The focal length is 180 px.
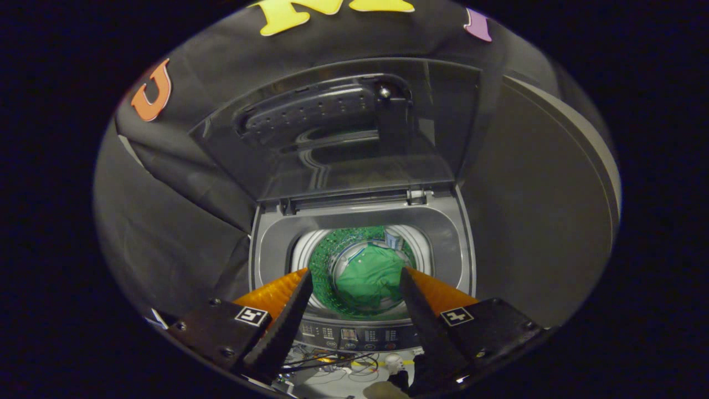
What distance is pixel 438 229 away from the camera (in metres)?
0.285

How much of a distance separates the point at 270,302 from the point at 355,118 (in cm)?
18.8

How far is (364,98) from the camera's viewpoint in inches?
5.41

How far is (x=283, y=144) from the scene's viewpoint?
186 mm

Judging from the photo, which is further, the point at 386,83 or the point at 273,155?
the point at 273,155

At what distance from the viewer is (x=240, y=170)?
0.226 metres

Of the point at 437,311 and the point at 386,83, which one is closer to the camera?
the point at 437,311

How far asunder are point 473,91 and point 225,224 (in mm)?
1192

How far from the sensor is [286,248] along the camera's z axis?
1.173 feet

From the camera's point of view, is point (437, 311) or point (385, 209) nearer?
point (437, 311)

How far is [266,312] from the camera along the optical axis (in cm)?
7.0

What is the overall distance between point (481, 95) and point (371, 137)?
0.460 ft

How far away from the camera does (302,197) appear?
0.966 ft

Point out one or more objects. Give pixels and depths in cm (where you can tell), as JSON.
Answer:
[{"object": "large grey panel", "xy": [543, 221]}, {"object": "glass lid", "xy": [343, 133]}, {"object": "green garment", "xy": [370, 274]}, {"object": "control panel", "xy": [354, 335]}, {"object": "grey top-loading washing machine", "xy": [454, 221], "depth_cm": 24.1}]

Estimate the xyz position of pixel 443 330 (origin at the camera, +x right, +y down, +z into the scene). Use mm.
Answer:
(41, 69, 61)

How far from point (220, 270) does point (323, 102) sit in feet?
4.042

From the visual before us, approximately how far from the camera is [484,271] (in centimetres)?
20.1

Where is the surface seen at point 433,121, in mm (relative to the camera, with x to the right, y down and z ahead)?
(80, -105, 162)
